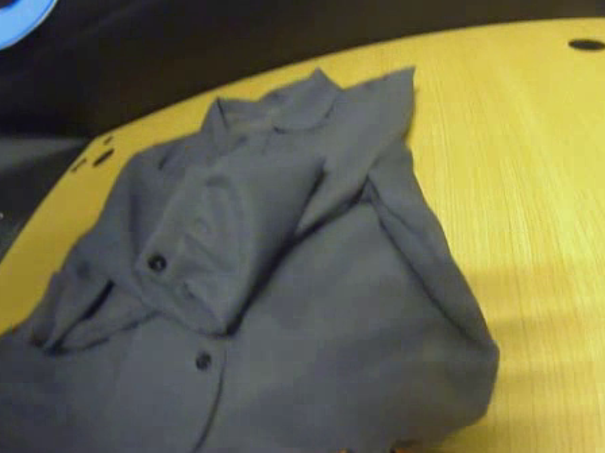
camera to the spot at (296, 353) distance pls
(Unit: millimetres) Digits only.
243
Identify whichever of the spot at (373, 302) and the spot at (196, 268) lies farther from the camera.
spot at (196, 268)
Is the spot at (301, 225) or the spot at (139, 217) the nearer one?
spot at (301, 225)
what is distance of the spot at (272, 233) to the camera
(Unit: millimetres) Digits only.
300
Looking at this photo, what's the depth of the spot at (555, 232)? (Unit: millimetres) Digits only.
270
